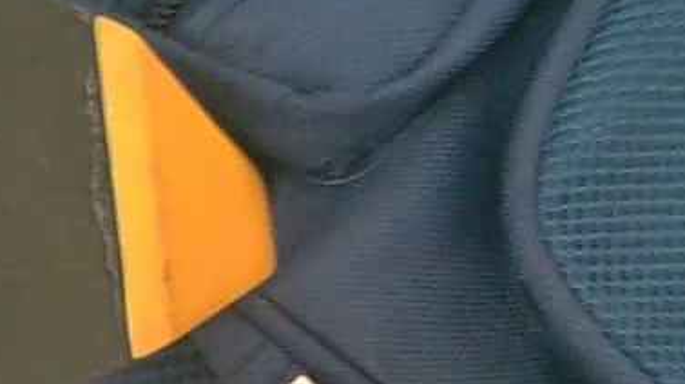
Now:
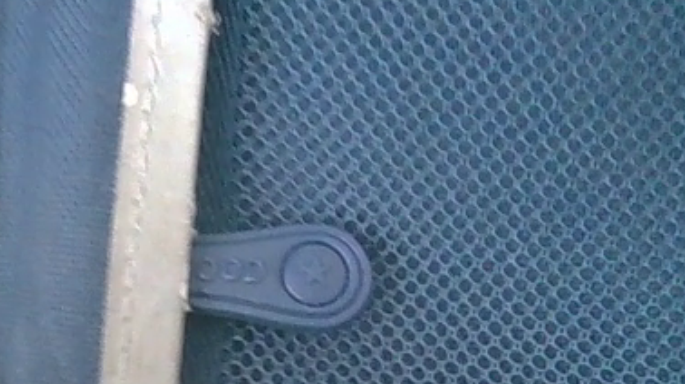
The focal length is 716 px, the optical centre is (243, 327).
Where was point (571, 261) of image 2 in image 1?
out of view
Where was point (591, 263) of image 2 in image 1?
out of view
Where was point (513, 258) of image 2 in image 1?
out of view
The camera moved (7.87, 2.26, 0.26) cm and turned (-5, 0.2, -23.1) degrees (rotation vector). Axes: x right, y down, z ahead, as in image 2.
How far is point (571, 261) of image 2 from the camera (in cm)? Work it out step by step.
Same point in image 1: out of view, so can't triangulate
Depth by eye ≈ 8.3 cm
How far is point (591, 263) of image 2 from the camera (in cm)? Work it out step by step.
Same point in image 1: out of view, so can't triangulate
Depth by eye ≈ 8.2 cm
